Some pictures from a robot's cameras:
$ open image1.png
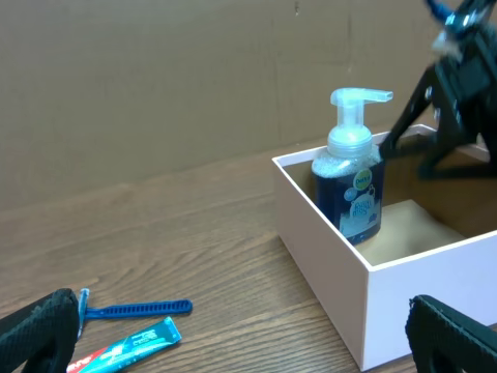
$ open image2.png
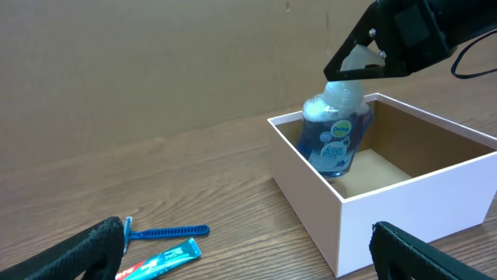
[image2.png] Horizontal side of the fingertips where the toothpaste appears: left
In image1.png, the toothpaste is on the left.
